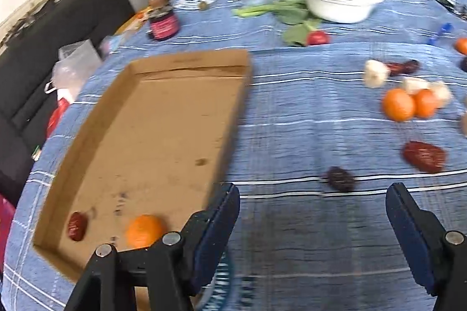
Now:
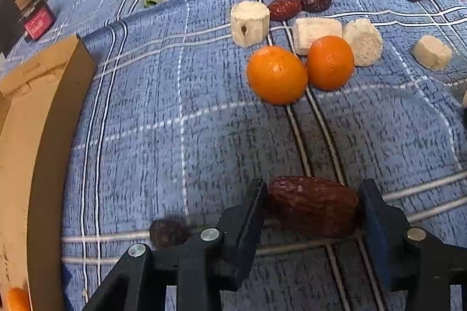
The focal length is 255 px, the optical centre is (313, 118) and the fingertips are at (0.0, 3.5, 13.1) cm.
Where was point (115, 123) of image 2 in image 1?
[282, 116]
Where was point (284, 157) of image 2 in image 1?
[401, 148]
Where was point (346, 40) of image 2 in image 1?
[433, 92]
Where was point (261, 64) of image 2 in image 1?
[394, 99]
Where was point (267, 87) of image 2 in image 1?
[396, 111]
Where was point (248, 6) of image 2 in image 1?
[376, 64]
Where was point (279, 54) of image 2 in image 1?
[403, 95]
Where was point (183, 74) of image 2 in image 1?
[335, 96]
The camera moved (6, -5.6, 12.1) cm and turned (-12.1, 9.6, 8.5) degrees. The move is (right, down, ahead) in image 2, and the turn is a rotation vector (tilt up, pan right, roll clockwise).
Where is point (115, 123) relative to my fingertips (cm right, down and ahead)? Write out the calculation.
In image 1: (282, 116)
Lens distortion: too large to triangulate
Estimated depth ≈ 14.3 cm
Right of the camera ≈ -14.2 cm
Down from the camera ≈ 0.4 cm
Offset = (right, down, depth) − fingertips = (-14.2, 0.4, 14.3) − (0.0, 3.5, 13.1) = (-14.2, -3.1, 1.2) cm
Would the fingertips close on that exact spot? no
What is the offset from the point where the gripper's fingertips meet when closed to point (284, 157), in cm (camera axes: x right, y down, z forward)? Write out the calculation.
In image 1: (401, 148)
Lens distortion: small
With the camera's turn undone = (401, 148) rotated by (12.1, -9.6, -8.5) degrees = (355, 84)
Disparity in y = 84 − 157 = -73 px
Pixels from centre = 84 − 118 = -34 px
Depth = (focal length × move down − pixels from centre × move ahead) / disparity = (255 × (-5.6) − (-34) × 12.1) / (-73) = (-1428 − (-411.4)) / (-73) = -1016.6 / (-73) = 13.9 cm
Right of the camera = (x − centre x) × depth / focal length = (284 − 313) × 13.9 / 255 = -1.6 cm
Down from the camera = (y − centre y) × depth / focal length = (157 − 118) × 13.9 / 255 = 2.1 cm
Offset = (right, down, depth) − fingertips = (-1.6, 2.1, 13.9) − (0.0, 3.5, 13.1) = (-1.6, -1.4, 0.8) cm
Would the fingertips close on that exact spot? maybe
